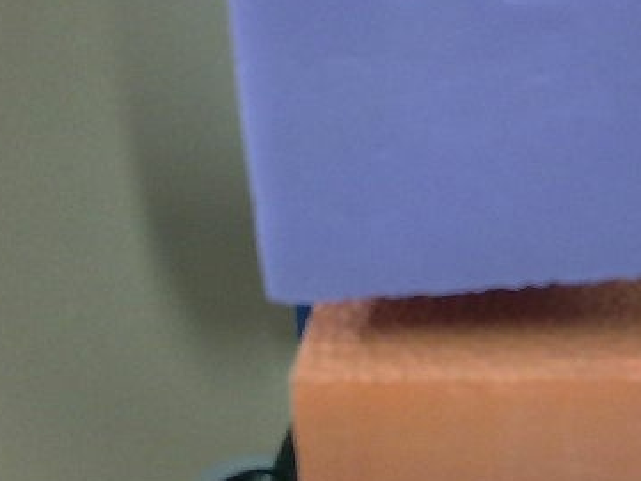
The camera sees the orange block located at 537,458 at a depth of 3.9 inches.
